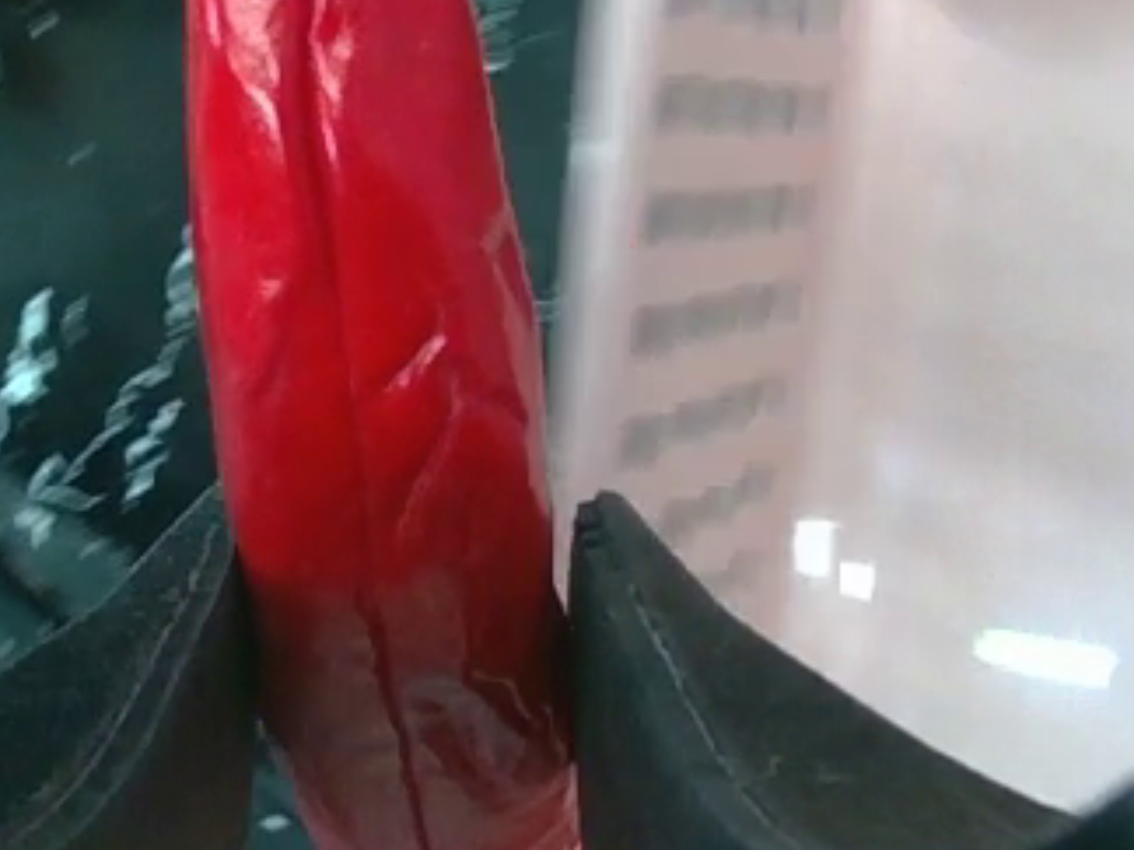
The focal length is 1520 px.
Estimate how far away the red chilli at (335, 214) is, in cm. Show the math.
Real size: about 2.3 cm
Opposite edges: (198, 233), (507, 192)
Apparent size = sqrt((507 - 198)^2 + (233 - 192)^2) = 312 px
Distance = focal length * real size / apparent size = 1520 * 2.3 / 312 = 11.2 cm
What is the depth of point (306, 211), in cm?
10.6
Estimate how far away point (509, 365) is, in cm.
11.4
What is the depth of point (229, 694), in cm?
11.3
